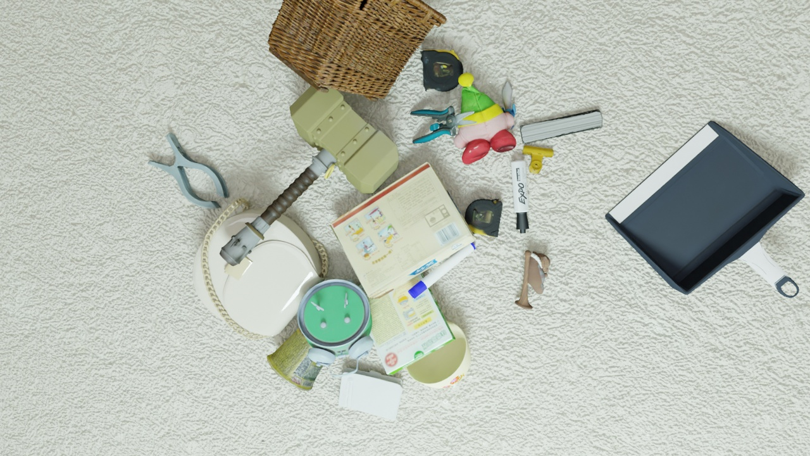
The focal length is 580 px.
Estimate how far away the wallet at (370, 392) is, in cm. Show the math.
Edges: (340, 384), (400, 400)
Real size across the line of sight ~ 11.6 cm
Size in pixels = sqrt((400 - 340)**2 + (400 - 384)**2) = 62 px
Distance from the camera = focal length * real size / size in pixels = 580 * 11.6 / 62 = 108.5 cm
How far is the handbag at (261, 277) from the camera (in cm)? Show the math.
Edges: (289, 217), (215, 316)
Real size across the line of sight ~ 22.4 cm
Size in pixels = sqrt((289 - 215)**2 + (316 - 217)**2) = 124 px
Distance from the camera = focal length * real size / size in pixels = 580 * 22.4 / 124 = 104.8 cm
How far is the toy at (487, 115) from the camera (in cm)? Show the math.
Edges: (469, 73), (469, 164)
Real size across the line of sight ~ 15.3 cm
Size in pixels = 164 - 73 = 91 px
Distance from the camera = focal length * real size / size in pixels = 580 * 15.3 / 91 = 97.5 cm
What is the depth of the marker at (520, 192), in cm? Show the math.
Edges: (518, 160), (523, 233)
Real size across the line of sight ~ 12.6 cm
Size in pixels = sqrt((523 - 518)**2 + (233 - 160)**2) = 73 px
Distance from the camera = focal length * real size / size in pixels = 580 * 12.6 / 73 = 100.1 cm
